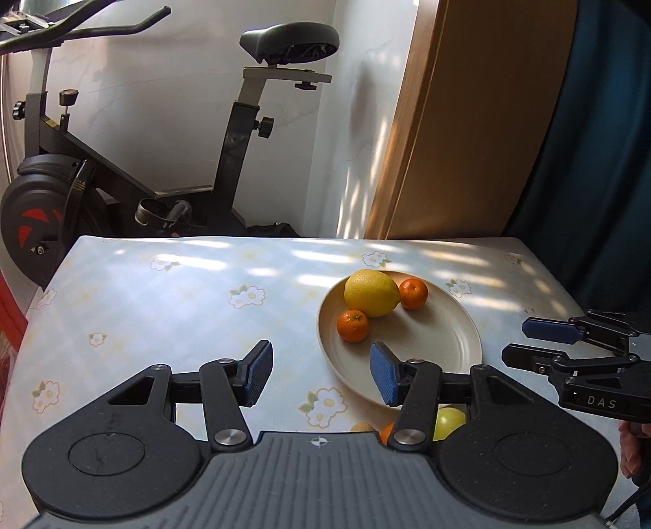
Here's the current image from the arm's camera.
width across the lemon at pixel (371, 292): 6 cm.
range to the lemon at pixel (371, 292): 33 cm.
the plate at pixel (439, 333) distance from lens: 35 cm.
